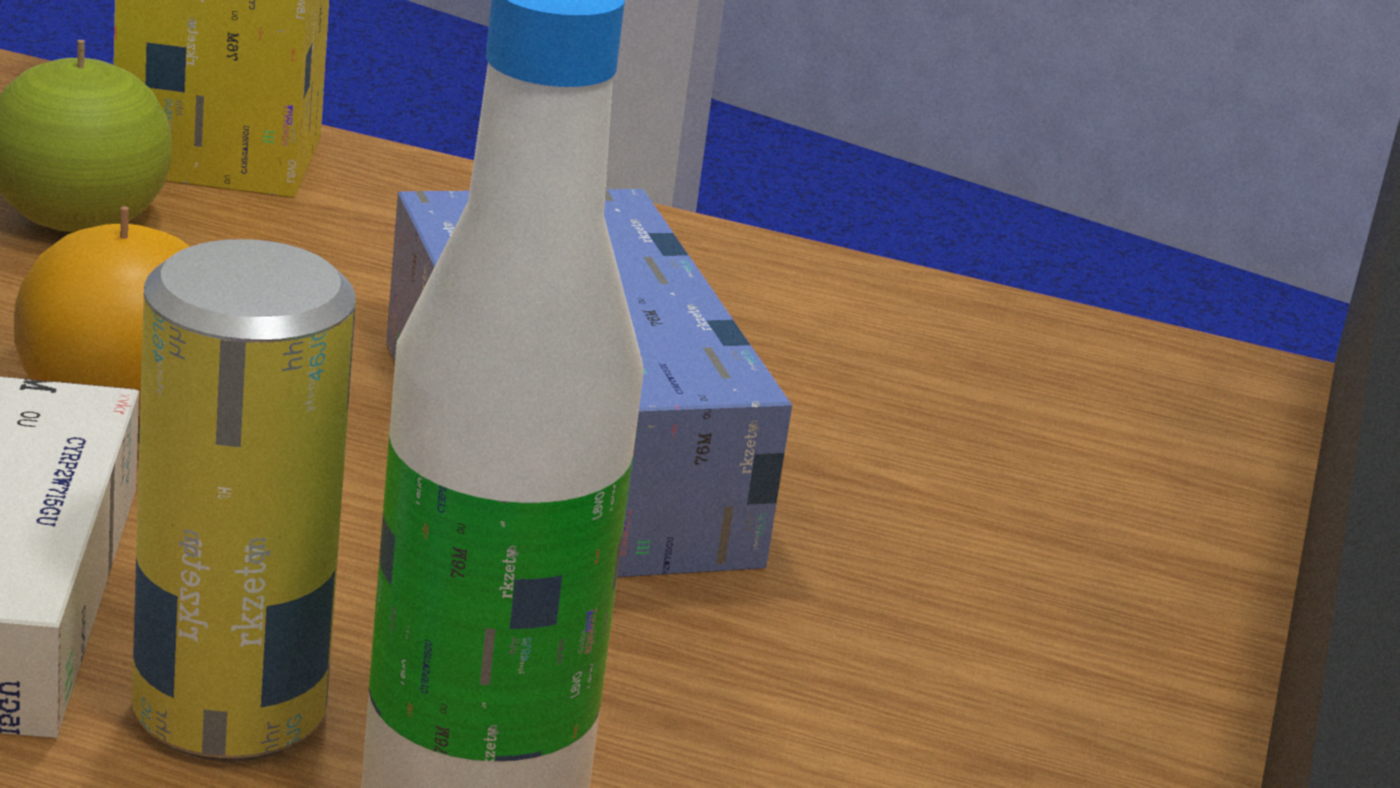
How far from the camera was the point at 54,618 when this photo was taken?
68.4 cm

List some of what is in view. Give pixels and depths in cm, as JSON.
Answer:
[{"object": "bottle", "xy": [511, 438], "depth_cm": 60.4}]

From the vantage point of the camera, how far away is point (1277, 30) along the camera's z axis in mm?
3300

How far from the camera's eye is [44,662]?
0.687 meters

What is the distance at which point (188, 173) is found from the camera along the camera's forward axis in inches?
40.31

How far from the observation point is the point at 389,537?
2.088ft

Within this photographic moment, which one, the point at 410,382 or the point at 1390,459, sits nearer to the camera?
the point at 410,382

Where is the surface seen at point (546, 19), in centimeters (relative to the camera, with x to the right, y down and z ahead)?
(-3.4, -8.3, 57.3)

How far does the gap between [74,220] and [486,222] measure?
0.398 metres

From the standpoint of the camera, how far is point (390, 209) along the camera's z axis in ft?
3.379

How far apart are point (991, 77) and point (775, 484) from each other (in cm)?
277.5

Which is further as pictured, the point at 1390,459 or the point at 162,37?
the point at 162,37

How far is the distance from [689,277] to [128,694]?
0.245 metres

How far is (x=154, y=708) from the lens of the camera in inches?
27.33

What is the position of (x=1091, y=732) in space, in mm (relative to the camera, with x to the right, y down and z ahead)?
(115, 100, 764)

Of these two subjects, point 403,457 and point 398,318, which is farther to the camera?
point 398,318

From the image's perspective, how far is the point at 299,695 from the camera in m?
0.696

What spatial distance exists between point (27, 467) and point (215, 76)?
0.961 ft
